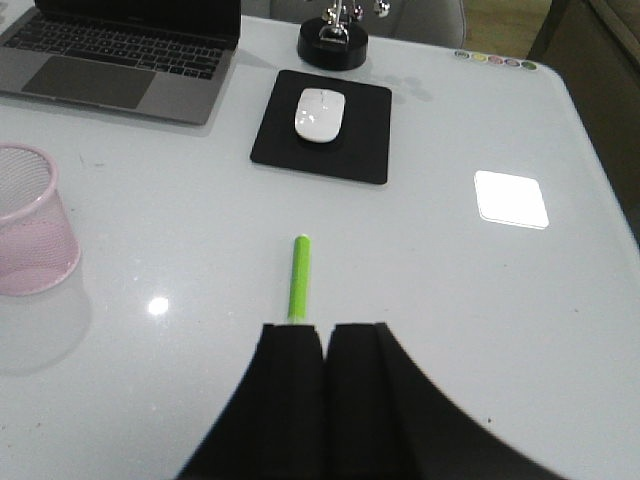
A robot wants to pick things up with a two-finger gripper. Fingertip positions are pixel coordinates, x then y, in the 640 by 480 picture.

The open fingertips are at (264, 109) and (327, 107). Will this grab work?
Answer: No

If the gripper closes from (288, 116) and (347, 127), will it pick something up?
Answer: Yes

